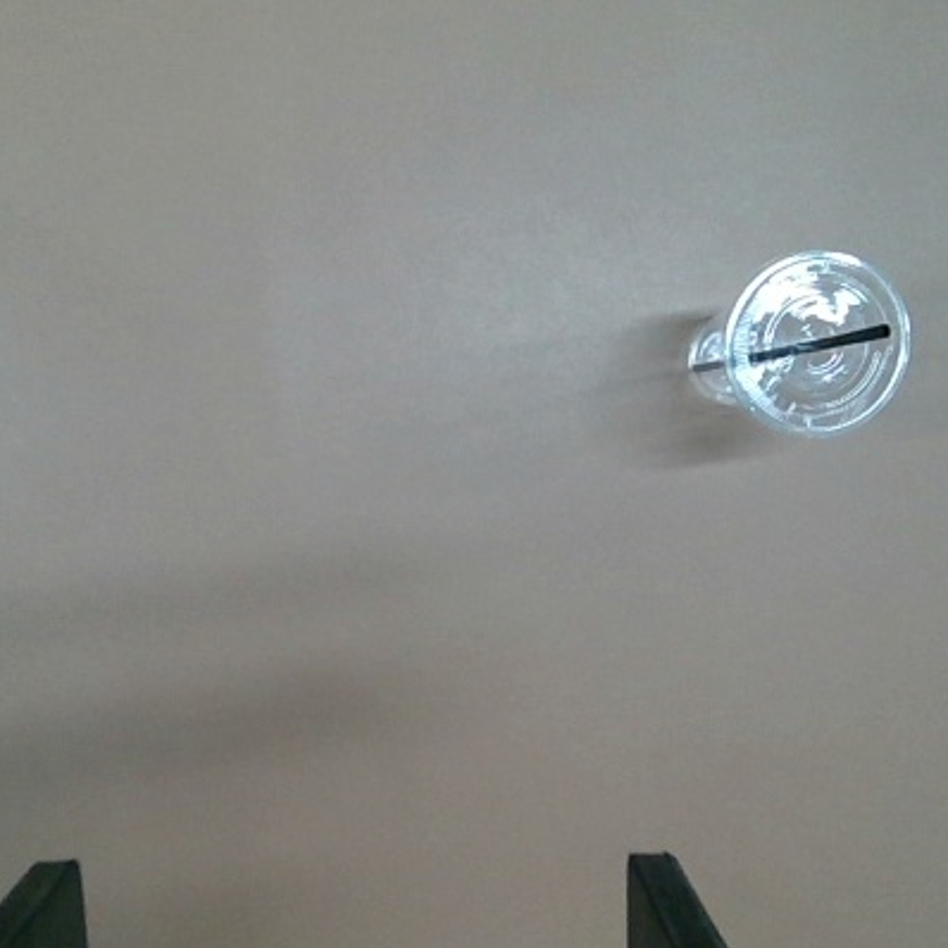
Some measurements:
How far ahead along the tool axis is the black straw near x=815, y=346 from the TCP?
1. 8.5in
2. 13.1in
2.
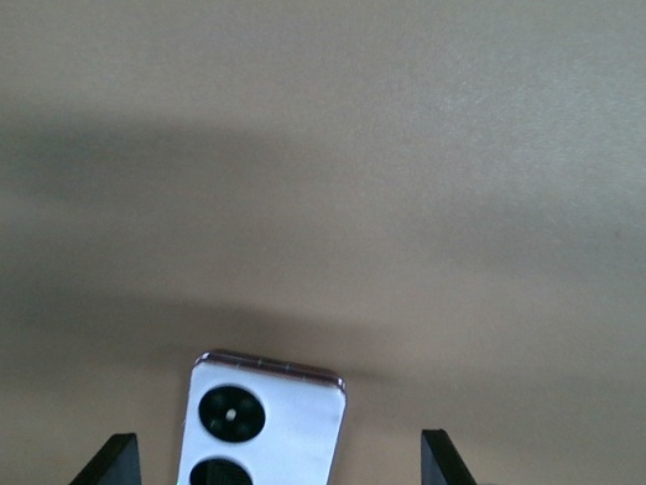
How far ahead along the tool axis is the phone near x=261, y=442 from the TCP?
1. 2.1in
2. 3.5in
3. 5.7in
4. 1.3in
1.
